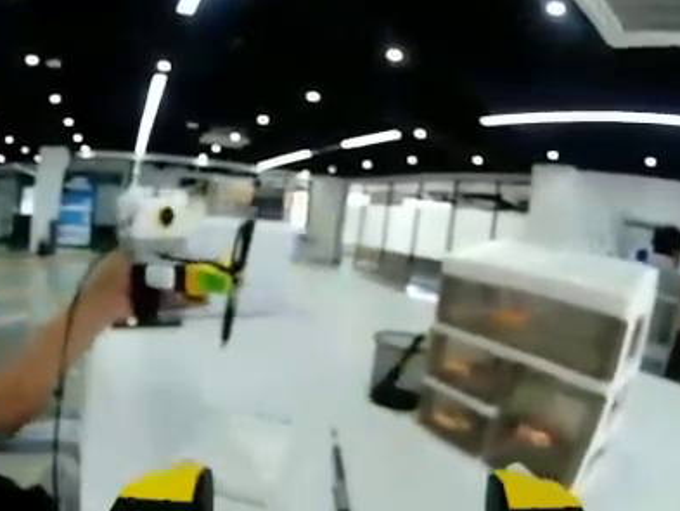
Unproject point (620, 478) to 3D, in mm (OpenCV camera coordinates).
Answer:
(339, 256, 282)

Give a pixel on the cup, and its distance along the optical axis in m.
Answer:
[400,368], 0.473 m

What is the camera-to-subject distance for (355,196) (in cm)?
506.0

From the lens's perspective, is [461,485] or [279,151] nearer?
[461,485]

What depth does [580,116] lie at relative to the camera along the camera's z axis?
9.310 feet

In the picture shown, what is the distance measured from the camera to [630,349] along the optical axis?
259mm

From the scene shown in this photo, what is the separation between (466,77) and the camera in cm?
316.1

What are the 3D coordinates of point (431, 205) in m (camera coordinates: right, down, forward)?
(1.260, -0.714, 4.971)

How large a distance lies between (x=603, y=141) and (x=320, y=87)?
3.553 metres

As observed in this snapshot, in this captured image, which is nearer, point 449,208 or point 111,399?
point 111,399

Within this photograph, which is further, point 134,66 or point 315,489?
point 134,66

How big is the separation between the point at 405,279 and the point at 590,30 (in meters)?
3.850

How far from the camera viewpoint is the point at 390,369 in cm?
48.2

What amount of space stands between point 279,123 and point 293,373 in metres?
5.027

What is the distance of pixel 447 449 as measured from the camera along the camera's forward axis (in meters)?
0.370

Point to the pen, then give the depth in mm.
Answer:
(239, 258), 311 mm

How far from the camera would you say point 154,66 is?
3323 millimetres

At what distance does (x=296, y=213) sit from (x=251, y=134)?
141.0 cm

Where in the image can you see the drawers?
(544, 350)

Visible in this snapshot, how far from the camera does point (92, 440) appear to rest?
289 mm
